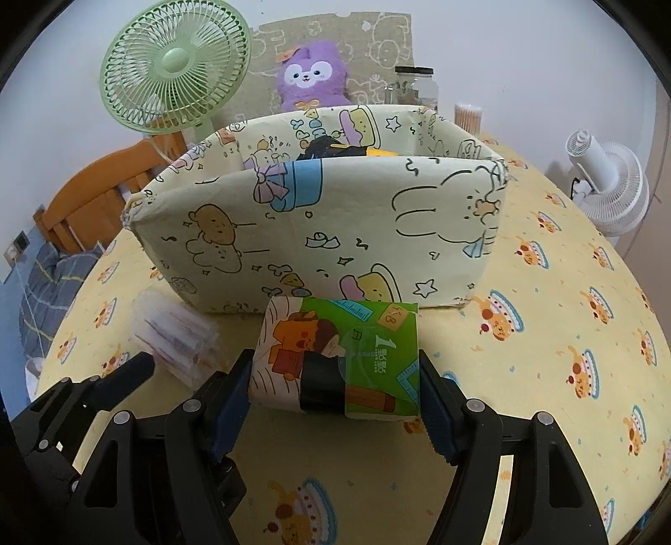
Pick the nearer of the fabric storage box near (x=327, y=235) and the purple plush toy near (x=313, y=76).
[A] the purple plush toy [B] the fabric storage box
B
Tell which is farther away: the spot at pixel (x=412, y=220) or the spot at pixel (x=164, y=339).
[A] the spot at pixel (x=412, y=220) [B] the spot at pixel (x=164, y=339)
B
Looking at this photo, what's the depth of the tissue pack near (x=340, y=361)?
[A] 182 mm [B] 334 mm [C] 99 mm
C
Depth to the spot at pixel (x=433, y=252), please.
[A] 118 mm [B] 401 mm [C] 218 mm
A
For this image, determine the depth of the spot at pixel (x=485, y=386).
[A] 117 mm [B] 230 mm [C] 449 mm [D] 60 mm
A
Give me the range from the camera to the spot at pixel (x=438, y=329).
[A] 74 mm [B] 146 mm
B
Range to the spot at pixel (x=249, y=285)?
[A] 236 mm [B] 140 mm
B
